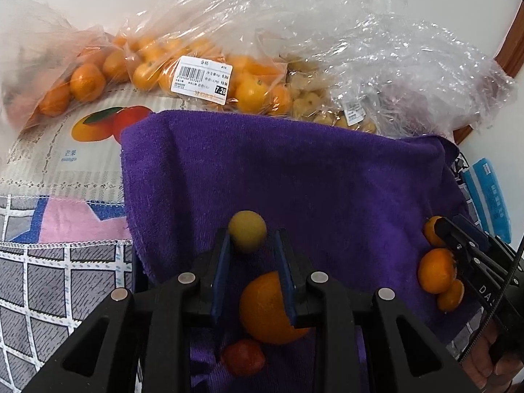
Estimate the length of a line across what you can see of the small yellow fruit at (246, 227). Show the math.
Actual size ≈ 2.2 cm
Edge pixels: (238, 211), (257, 248)
Apparent size = √((257 - 238)² + (248 - 211)²) = 42 px
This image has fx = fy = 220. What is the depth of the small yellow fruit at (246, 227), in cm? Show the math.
Distance from the camera = focal length × actual size / apparent size = 220 × 2.2 / 42 = 11.5 cm
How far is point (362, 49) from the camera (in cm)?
18.3
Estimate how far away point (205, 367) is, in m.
0.09
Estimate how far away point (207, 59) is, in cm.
17.9
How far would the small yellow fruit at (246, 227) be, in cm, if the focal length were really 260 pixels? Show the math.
Distance from the camera = focal length × actual size / apparent size = 260 × 2.2 / 42 = 13.6 cm
